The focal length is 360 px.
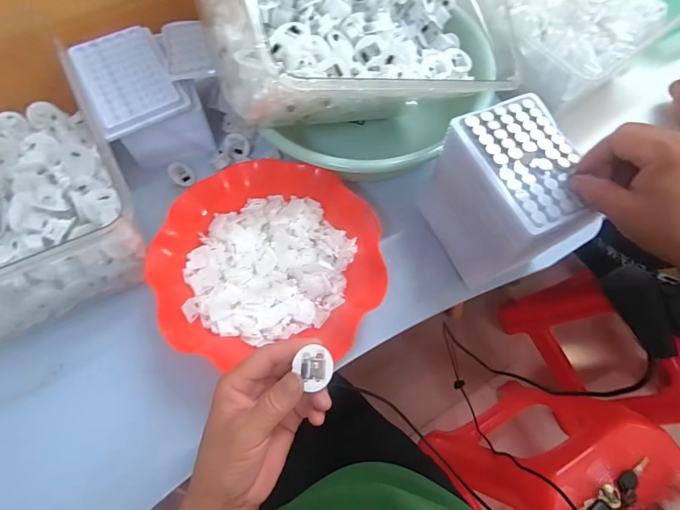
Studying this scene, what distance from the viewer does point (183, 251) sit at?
381 mm

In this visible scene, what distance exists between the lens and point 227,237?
1.267ft

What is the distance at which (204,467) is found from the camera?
24.4 centimetres

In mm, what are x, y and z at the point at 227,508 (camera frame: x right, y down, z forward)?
(-76, 172, 242)

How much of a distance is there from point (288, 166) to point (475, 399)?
35.37 inches

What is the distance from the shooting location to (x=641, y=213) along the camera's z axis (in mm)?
250

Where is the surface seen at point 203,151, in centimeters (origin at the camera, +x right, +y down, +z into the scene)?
(-17.9, -13.5, 46.6)

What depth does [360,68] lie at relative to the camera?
35.7 centimetres

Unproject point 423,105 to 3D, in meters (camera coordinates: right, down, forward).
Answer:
(0.115, -0.206, 0.491)

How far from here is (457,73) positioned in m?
0.40

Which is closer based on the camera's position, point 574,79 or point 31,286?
point 31,286

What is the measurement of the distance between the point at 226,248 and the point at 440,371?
83.1cm

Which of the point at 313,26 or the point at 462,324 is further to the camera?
the point at 462,324

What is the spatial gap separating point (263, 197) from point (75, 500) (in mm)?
345

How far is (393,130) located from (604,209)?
0.31 meters

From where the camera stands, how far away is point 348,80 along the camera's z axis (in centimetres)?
33.4

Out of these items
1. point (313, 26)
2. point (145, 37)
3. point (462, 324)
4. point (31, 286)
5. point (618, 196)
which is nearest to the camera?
point (618, 196)

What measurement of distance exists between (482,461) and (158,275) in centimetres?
74.4

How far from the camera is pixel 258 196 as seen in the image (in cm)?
41.1

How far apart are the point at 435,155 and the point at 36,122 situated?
1.520ft

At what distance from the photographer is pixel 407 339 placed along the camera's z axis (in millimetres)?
1115

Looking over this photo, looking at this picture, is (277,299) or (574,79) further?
(574,79)

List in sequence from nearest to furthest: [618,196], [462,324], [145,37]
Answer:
1. [618,196]
2. [145,37]
3. [462,324]
